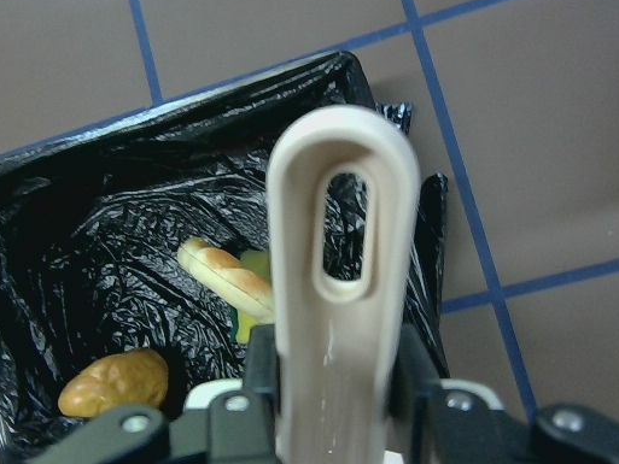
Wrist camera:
<question>Who's farther from the camera here, the spot at 601,107 or the spot at 461,410?</question>
<answer>The spot at 601,107 is deeper.</answer>
<question>depth of the spot at 555,229</question>
<answer>Somewhere near 441 mm.</answer>
<question>I need to know which is nearer the camera, the spot at 138,453 or the spot at 268,101.</question>
<answer>It's the spot at 138,453.</answer>
